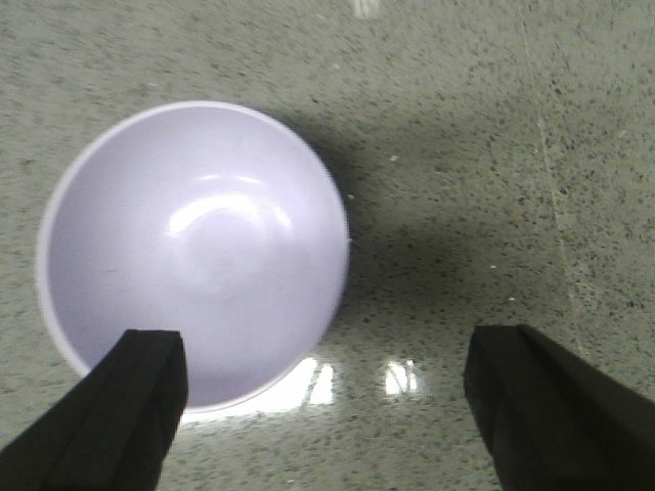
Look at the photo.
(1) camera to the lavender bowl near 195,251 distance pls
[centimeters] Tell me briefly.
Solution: Seen from the camera, the lavender bowl near 195,251 lies at a depth of 26.0 centimeters.
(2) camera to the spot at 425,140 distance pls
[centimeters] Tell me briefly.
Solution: Seen from the camera, the spot at 425,140 lies at a depth of 27.5 centimeters.
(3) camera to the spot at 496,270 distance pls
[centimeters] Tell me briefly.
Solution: Seen from the camera, the spot at 496,270 lies at a depth of 26.6 centimeters.
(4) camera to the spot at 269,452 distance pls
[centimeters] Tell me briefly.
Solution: Seen from the camera, the spot at 269,452 lies at a depth of 26.2 centimeters.
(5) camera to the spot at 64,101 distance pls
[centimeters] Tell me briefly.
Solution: Seen from the camera, the spot at 64,101 lies at a depth of 28.7 centimeters.
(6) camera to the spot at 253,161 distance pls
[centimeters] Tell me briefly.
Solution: Seen from the camera, the spot at 253,161 lies at a depth of 24.7 centimeters.
